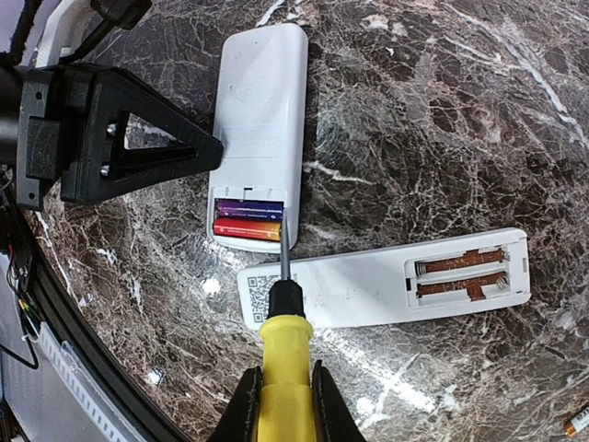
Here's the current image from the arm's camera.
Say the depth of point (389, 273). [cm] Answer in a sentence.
Along the camera's viewing axis, point (389, 273) is 13.8cm out.

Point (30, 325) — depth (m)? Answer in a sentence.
Point (30, 325) sits 0.314m from the camera.

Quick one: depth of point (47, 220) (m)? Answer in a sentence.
From where the picture was taken, point (47, 220) is about 0.287m away.

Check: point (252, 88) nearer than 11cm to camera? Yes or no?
No

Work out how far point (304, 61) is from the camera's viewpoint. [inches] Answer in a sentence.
Looking through the camera, point (304, 61) is about 6.3in away.

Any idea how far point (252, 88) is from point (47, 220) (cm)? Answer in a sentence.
The 3D distance between point (252, 88) and point (47, 220) comes to 28.8cm.

